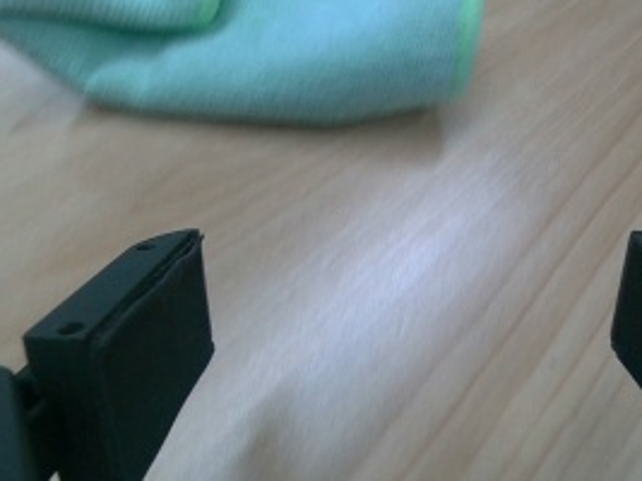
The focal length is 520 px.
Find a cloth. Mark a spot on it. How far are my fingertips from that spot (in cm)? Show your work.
Where the fingertips would meet: pixel (403, 244), depth ≈ 10.8 cm
Cloth: pixel (268, 37), depth ≈ 17.4 cm
Forward = object depth − fingertip depth = 17.4 − 10.8 = 6.6 cm
Right of the fingertips ≈ -4.2 cm
Down from the fingertips ≈ -7.2 cm
Total distance = √(forward² + right² + down²) = √(6.6² + (-4.2)² + (-7.2)²) = 10.6 cm
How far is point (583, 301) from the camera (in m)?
0.16
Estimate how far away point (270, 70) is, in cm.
17.1
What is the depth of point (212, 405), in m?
0.14
